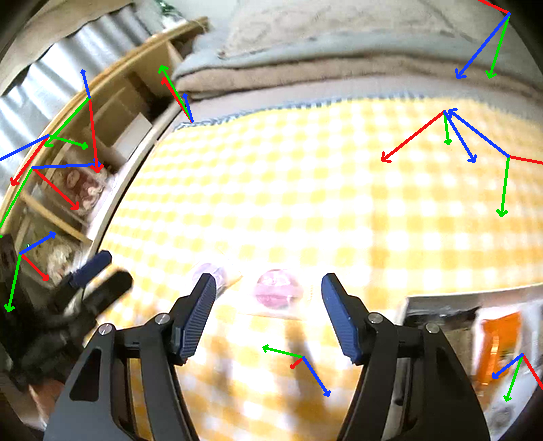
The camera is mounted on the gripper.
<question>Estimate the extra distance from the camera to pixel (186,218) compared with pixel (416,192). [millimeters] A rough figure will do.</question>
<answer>124 millimeters.</answer>
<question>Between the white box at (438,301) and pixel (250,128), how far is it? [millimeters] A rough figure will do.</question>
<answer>398 millimeters.</answer>
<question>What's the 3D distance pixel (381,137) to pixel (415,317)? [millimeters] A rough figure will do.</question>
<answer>238 millimeters.</answer>
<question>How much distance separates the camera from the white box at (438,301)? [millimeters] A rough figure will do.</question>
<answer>110 millimeters.</answer>
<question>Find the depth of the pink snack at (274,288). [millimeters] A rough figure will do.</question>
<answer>217 millimeters.</answer>
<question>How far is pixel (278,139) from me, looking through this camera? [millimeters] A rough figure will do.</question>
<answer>333 millimeters.</answer>
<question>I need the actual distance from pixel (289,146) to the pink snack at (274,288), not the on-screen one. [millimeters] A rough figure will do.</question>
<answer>216 millimeters.</answer>
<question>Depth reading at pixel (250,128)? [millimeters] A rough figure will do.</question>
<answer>380 millimeters.</answer>
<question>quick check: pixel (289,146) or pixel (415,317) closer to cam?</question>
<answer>Pixel (415,317).</answer>
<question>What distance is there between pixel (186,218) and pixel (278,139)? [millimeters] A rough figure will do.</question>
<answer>199 millimeters.</answer>
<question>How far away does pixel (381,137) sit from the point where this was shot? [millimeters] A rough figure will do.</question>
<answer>248 millimeters.</answer>
